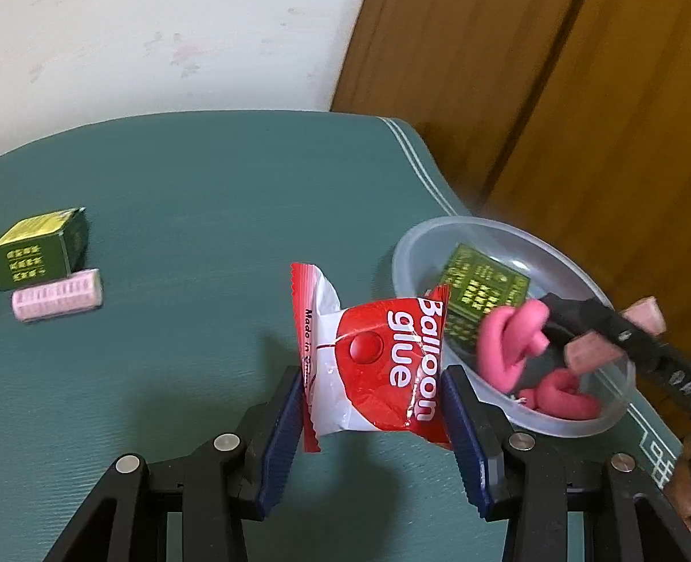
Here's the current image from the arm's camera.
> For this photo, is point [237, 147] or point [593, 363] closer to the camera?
point [593, 363]
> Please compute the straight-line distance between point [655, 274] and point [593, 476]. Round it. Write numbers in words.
thirty centimetres
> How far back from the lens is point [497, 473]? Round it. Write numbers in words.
six centimetres
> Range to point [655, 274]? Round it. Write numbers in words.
twenty-four centimetres
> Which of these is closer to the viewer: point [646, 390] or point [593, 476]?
point [593, 476]
